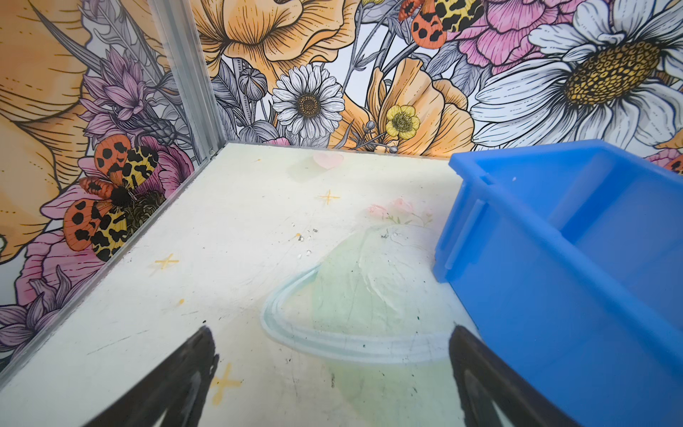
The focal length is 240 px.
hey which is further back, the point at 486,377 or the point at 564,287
point at 564,287
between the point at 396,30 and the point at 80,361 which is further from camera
point at 396,30
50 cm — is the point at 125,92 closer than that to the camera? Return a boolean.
True
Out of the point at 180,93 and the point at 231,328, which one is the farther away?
point at 180,93
